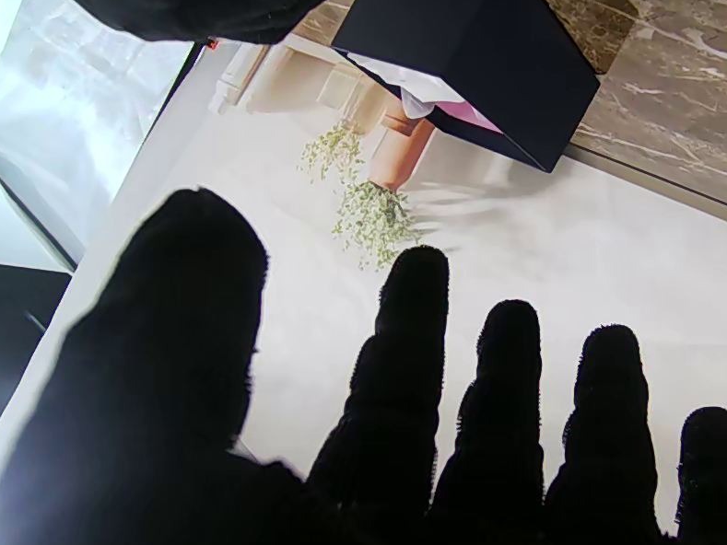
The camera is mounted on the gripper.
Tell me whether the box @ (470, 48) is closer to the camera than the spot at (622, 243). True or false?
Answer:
true
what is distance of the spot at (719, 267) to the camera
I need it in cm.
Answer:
49.6 centimetres
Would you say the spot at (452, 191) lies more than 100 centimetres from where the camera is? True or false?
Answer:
false
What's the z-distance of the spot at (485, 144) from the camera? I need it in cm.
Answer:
39.9 centimetres
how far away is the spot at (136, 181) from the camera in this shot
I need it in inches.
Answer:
49.8 inches
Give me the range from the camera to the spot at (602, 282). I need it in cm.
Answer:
57.3 centimetres
